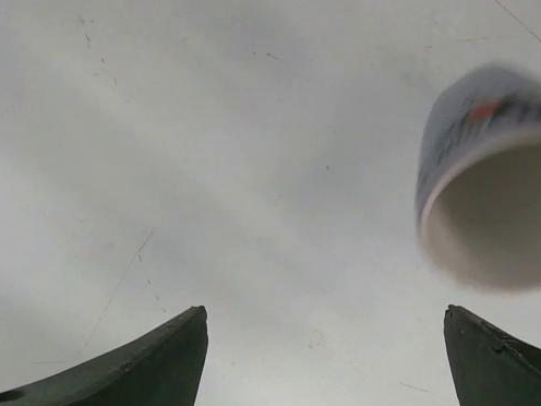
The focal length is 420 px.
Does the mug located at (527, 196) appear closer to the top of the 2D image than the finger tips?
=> Yes.
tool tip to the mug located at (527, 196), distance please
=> Close to 9.2 cm.
